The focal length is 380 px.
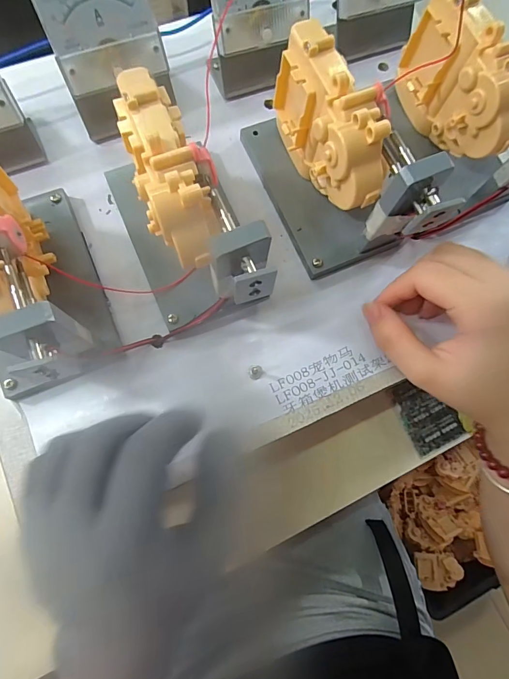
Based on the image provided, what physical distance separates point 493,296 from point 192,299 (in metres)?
0.167

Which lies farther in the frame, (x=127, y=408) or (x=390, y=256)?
(x=390, y=256)

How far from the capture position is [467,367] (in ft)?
0.686

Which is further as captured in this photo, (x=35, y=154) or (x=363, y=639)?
(x=363, y=639)

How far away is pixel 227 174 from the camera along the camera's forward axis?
0.894 feet

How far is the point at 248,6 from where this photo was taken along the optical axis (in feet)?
0.817

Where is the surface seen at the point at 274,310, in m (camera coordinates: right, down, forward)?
(0.013, -0.019, 0.250)

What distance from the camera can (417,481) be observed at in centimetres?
85.2

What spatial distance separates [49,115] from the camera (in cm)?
27.6

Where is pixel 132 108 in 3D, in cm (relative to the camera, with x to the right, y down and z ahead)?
(-6.0, -11.3, 18.9)

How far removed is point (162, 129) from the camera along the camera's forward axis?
187mm

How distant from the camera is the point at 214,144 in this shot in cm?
27.8

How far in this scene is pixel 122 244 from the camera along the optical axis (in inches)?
10.23

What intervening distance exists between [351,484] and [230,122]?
286 mm

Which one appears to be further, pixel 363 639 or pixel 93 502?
pixel 363 639

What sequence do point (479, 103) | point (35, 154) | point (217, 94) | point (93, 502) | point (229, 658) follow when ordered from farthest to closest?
point (229, 658)
point (217, 94)
point (35, 154)
point (479, 103)
point (93, 502)

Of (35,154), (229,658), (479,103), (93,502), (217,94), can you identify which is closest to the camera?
(93,502)

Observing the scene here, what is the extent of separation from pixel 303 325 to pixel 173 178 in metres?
0.119

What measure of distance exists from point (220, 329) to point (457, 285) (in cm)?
13.8

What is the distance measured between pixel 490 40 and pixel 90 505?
11.89 inches

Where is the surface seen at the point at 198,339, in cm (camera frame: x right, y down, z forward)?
(-3.6, 0.0, 24.4)

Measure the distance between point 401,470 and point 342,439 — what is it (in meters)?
0.052

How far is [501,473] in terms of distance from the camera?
249mm
